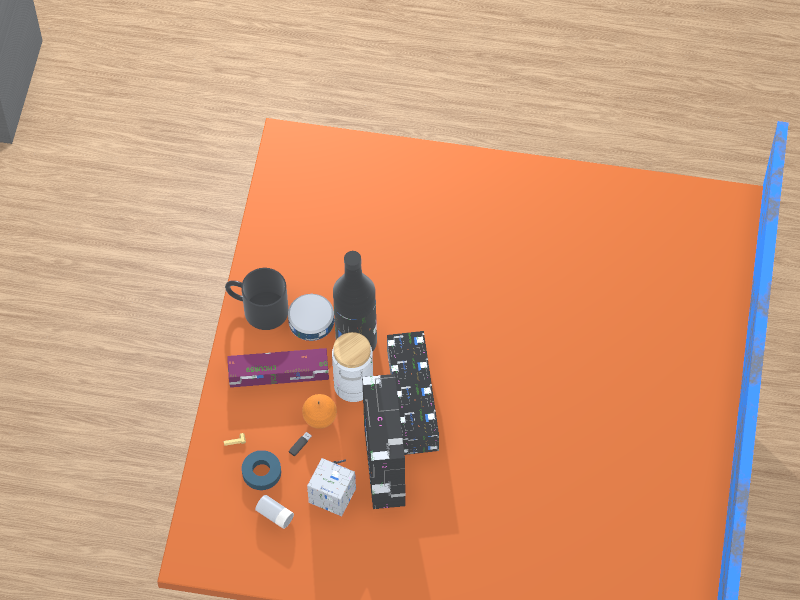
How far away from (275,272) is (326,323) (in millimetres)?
132

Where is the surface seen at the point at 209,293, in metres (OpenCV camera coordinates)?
(-0.441, -0.015, 5.578)

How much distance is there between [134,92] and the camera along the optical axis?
5.857 meters

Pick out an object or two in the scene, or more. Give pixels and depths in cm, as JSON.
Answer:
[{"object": "can", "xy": [311, 317], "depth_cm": 443.6}, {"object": "box", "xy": [331, 487], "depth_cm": 422.5}]

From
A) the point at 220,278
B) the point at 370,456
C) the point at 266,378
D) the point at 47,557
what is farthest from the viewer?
the point at 220,278

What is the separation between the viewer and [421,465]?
4.325 meters

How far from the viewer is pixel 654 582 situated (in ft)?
13.814

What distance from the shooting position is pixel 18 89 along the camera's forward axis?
5.767m

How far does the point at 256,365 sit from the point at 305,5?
181.3 centimetres

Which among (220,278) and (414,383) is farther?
(220,278)

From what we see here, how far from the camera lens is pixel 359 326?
4327 millimetres

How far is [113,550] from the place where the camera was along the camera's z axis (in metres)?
5.261

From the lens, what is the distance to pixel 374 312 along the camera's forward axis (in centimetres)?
433.0

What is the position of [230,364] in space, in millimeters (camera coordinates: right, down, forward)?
(-308, 117, 4383)

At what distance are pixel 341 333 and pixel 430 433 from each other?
0.253 meters

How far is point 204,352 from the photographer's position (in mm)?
5501

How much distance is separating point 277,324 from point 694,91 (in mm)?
1767

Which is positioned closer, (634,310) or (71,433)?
(634,310)
